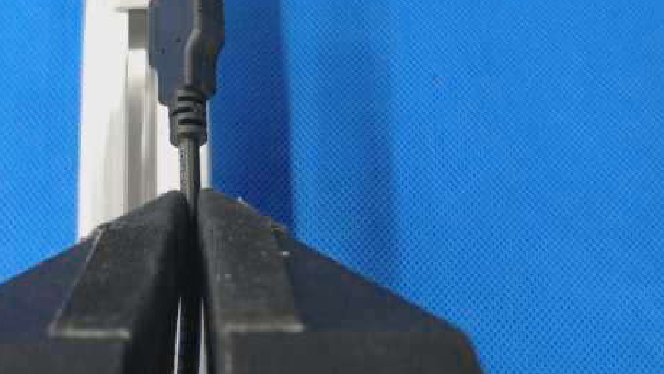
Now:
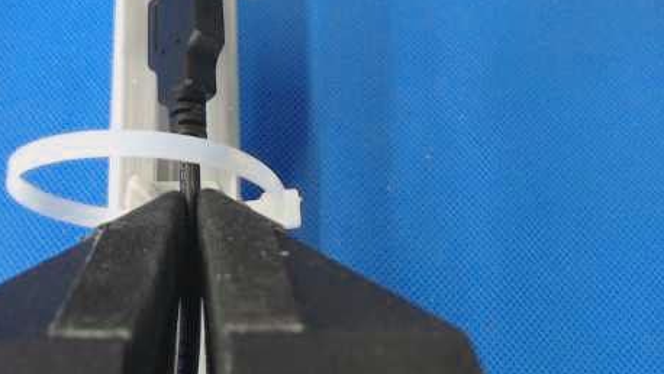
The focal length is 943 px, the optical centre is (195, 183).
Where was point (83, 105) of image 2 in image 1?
out of view
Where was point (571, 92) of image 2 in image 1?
out of view
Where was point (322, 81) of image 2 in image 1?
out of view
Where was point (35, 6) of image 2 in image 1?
out of view
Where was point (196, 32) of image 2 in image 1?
moved
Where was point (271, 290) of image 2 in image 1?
on the gripper
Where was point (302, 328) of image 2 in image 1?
on the gripper
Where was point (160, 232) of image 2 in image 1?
on the gripper
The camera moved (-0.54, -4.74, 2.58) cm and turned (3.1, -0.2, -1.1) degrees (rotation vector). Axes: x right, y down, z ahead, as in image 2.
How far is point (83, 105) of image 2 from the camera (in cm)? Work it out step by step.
Match in image 1: out of view, so can't triangulate
Depth by eye ≈ 24.5 cm
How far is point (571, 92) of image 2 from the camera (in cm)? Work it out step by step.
Match in image 1: out of view, so can't triangulate
Depth by eye ≈ 25.3 cm
